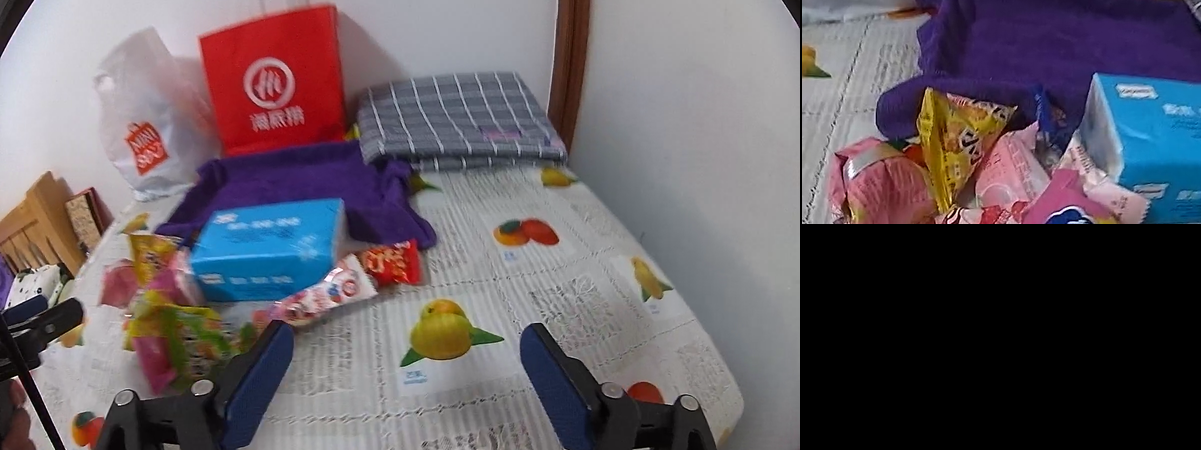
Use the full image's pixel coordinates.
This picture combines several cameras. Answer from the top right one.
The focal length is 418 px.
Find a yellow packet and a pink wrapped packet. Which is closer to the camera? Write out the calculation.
Yellow packet: pixel (959, 137), depth: about 23.7 cm
Pink wrapped packet: pixel (878, 191), depth: about 20.4 cm
Depths: 20.4 < 23.7
Closer to the camera: pink wrapped packet
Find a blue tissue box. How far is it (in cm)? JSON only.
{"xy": [1189, 151], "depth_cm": 23.4}
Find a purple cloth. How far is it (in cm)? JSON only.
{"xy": [1067, 36], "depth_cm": 42.0}
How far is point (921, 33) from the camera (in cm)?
35.7
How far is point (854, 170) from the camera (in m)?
0.201
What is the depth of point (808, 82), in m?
0.333
